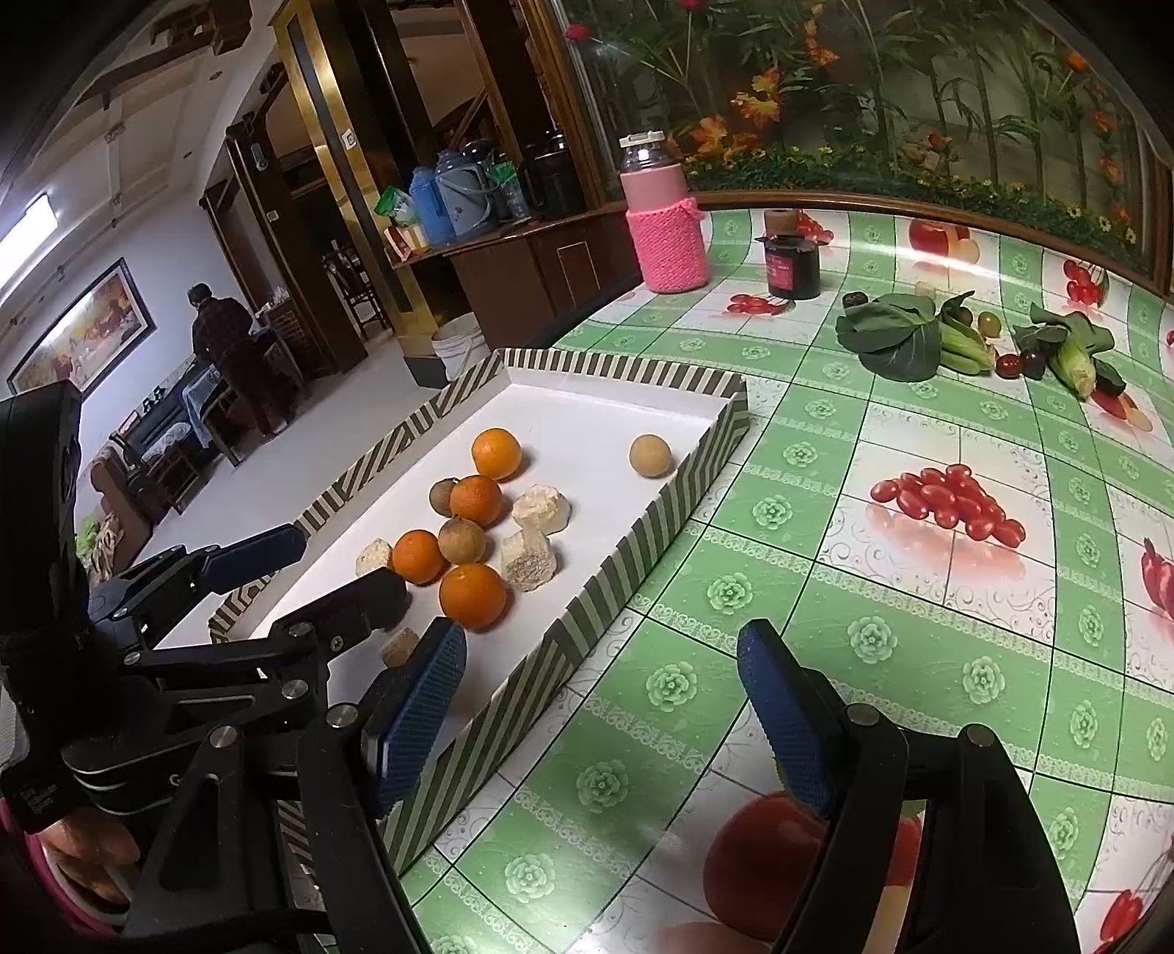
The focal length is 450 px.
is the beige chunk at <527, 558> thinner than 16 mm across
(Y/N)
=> N.
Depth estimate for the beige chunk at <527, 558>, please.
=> 213 mm.
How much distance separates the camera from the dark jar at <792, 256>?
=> 358 mm.
